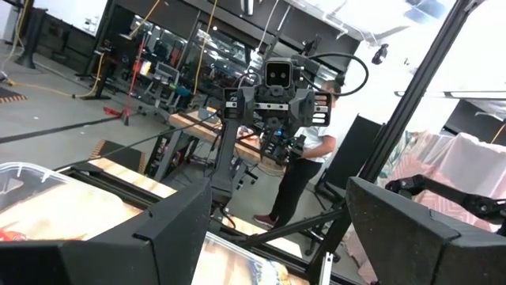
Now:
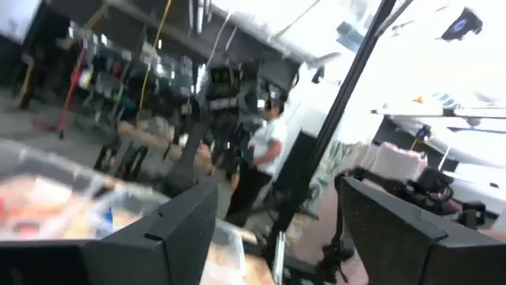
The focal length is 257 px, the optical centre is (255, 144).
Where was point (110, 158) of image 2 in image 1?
[165, 146]
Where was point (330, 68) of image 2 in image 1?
[393, 43]
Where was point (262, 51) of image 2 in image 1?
[316, 32]
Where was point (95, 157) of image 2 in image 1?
[153, 145]
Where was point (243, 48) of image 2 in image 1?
[295, 28]
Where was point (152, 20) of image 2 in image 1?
[206, 4]
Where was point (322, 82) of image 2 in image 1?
[384, 62]
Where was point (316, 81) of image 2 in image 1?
[377, 61]
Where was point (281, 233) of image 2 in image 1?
[328, 254]
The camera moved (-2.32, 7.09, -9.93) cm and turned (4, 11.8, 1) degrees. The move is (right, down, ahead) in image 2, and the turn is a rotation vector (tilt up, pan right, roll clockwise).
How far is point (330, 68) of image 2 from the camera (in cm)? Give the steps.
In image 1: (393, 43)
Lens distortion: small
Corrected for the turn = (393, 43) rotated by (-4, -11.8, -1) degrees = (327, 69)
Parallax in x = 327 - 330 = -3 px, too small to triangulate
Depth: about 527.7 cm
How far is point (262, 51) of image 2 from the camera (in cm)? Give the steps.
In image 1: (316, 32)
Lens distortion: small
Corrected for the turn = (316, 32) rotated by (-4, -11.8, -1) degrees = (259, 55)
Parallax in y = 55 - 51 = 4 px, too small to triangulate
Depth: about 517.0 cm
